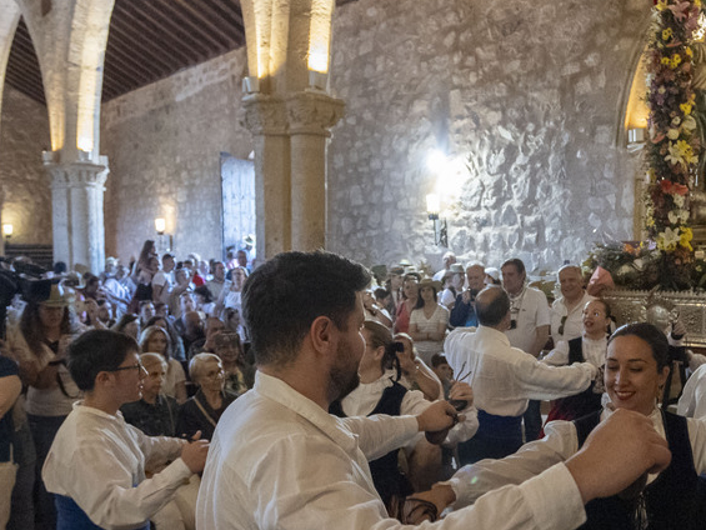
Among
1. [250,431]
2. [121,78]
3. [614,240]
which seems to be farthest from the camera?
[121,78]

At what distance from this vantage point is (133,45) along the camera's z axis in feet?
65.1

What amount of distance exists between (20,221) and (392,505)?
2368 centimetres

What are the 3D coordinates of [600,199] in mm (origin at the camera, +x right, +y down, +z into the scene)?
(3539, -931, 9864)

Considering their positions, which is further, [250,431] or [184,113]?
[184,113]

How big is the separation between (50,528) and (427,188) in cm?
923

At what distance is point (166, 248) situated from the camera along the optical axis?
21319 mm

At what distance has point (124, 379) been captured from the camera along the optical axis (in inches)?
102

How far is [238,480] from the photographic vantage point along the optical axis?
1.23 meters

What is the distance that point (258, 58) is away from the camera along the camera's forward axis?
294 inches

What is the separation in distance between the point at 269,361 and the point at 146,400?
3.22m

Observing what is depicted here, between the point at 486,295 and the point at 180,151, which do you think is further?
the point at 180,151

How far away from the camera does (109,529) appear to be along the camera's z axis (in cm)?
223

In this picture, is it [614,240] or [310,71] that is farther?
[614,240]

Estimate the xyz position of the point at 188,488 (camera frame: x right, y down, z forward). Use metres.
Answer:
(-0.98, 1.37, 4.45)

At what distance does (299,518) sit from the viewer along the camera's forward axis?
1.07m

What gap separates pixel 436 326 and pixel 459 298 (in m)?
1.45

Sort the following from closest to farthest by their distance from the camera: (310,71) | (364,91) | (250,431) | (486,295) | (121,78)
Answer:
(250,431)
(486,295)
(310,71)
(364,91)
(121,78)

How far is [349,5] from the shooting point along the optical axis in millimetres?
14627

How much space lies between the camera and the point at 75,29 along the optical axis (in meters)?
12.3

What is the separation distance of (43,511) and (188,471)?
334cm

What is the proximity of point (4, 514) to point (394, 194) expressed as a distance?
1018cm

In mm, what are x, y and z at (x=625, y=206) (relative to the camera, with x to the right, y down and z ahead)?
(3738, -795, 9419)
